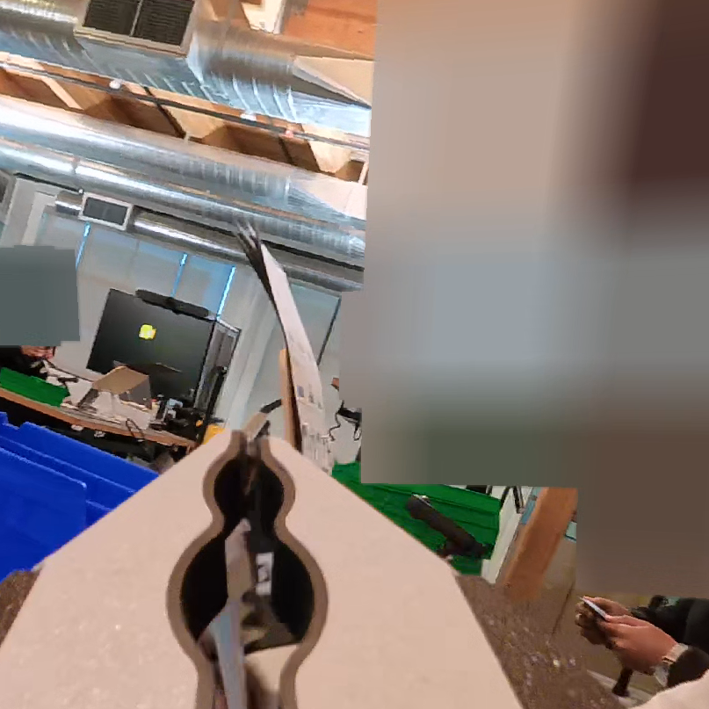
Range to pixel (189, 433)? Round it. Around 458 cm.
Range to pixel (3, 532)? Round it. Around 45 cm.
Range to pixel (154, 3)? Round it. Around 399 cm.
